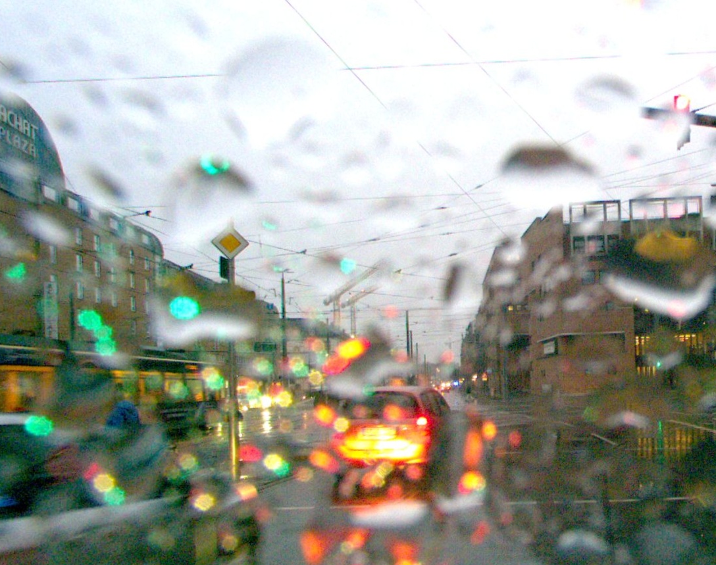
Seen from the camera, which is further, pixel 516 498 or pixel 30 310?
pixel 30 310

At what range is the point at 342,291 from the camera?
1199cm

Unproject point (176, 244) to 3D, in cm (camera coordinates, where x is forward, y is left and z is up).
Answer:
(1176, 270, 53)

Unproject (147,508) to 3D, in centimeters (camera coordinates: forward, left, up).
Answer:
(376, 107, -121)

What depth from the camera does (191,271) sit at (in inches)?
462

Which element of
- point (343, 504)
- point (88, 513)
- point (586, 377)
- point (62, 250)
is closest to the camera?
point (88, 513)

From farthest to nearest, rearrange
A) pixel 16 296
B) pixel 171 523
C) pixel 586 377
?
pixel 16 296
pixel 586 377
pixel 171 523

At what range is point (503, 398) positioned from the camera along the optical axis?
69295mm

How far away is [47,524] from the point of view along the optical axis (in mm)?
3206

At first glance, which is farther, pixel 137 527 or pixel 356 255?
pixel 356 255

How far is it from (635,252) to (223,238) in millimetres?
58837

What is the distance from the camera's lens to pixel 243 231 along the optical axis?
1187 cm

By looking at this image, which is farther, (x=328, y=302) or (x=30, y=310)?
(x=30, y=310)

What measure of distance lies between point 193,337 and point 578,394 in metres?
57.0

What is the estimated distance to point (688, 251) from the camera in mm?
60973

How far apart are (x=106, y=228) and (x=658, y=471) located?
9.34 metres

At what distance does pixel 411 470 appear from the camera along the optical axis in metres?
9.42

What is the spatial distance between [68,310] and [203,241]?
6738 cm

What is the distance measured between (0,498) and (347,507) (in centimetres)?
695

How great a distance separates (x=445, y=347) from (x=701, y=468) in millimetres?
35302

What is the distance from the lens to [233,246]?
11.8m

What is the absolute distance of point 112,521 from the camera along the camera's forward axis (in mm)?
3528

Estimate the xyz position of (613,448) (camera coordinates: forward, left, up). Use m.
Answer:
(12.82, -5.51, -3.51)
